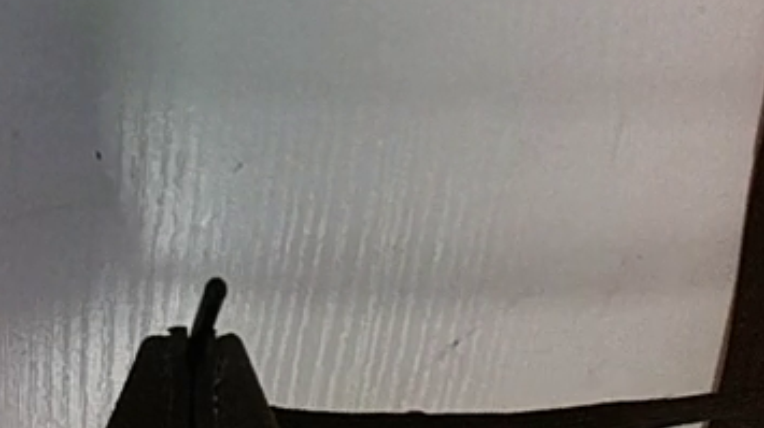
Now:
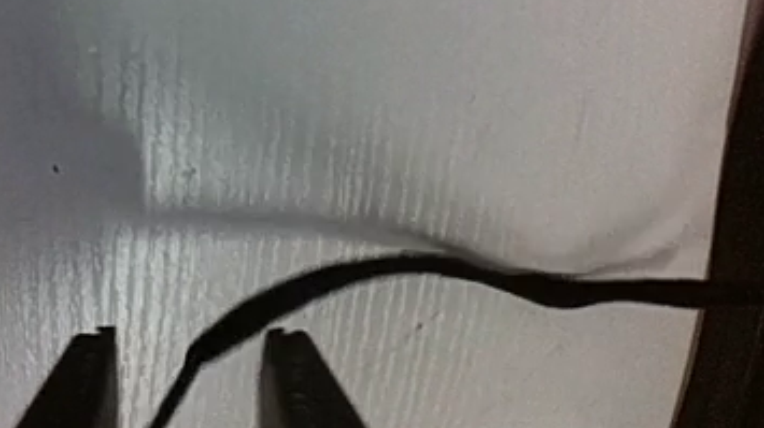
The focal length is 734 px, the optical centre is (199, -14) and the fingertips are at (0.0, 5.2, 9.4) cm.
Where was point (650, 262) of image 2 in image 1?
[680, 282]
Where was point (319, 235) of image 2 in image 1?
[361, 244]
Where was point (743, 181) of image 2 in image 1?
out of view
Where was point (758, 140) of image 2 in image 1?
out of view
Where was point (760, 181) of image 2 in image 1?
out of view
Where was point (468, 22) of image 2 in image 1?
[511, 31]
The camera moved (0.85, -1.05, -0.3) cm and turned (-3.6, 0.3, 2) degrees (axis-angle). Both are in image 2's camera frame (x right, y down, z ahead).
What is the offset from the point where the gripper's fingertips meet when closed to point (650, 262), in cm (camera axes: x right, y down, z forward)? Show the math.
In image 1: (680, 282)
Lens distortion: too large to triangulate
Depth by eye ≈ 18.6 cm
Right of the camera ≈ 13.9 cm
Down from the camera ≈ 8.5 cm
Offset = (right, down, depth) - fingertips = (13.9, 8.5, 18.6) - (0.0, 5.2, 9.4) = (13.9, 3.3, 9.2) cm
If I closed now, would that point be between the fingertips? no
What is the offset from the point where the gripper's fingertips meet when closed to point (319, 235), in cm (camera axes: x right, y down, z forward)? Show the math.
In image 1: (361, 244)
Lens distortion: large, but it mostly cancels out here
Without the rotation = (361, 244) rotated by (3.6, -0.3, -2) degrees = (362, 187)
Parallax in y = 187 - 235 = -48 px
Pixels from centre = 187 - (-14) = 201 px
Depth = (focal length * move down - pixels from centre * move ahead) / parallax = (734 * (-1.05) - 201 * (-0.3)) / (-48) = (-770.7 - (-60.3)) / (-48) = -710.4 / (-48) = 14.8 cm
Right of the camera ≈ 2.6 cm
Down from the camera ≈ 5.3 cm
Offset = (right, down, depth) - fingertips = (2.6, 5.3, 14.8) - (0.0, 5.2, 9.4) = (2.6, 0.1, 5.4) cm
If I closed now, would that point be between the fingertips? no
